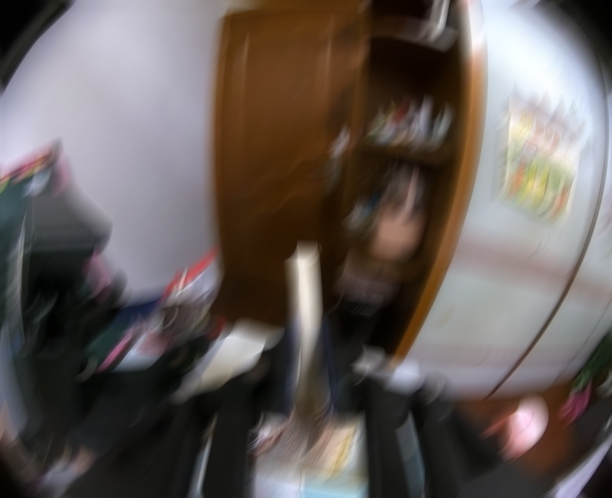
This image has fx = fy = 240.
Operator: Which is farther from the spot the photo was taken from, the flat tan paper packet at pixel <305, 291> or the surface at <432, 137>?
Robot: The surface at <432, 137>, it's more distant.
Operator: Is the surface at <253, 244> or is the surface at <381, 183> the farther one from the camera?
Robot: The surface at <253, 244> is more distant.
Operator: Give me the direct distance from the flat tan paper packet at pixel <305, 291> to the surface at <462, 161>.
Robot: Roughly 0.636 meters in a straight line.
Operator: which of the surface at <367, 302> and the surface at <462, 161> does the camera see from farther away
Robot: The surface at <367, 302>.
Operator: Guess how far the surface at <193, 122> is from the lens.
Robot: 1.045 meters from the camera.
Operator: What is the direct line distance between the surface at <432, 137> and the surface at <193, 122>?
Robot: My estimate is 1.212 meters.
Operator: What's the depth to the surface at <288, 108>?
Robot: It's about 1.092 meters away.
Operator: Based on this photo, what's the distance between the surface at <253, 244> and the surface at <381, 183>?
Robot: Approximately 0.917 meters.
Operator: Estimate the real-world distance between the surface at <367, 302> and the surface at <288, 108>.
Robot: Just about 1.110 meters.
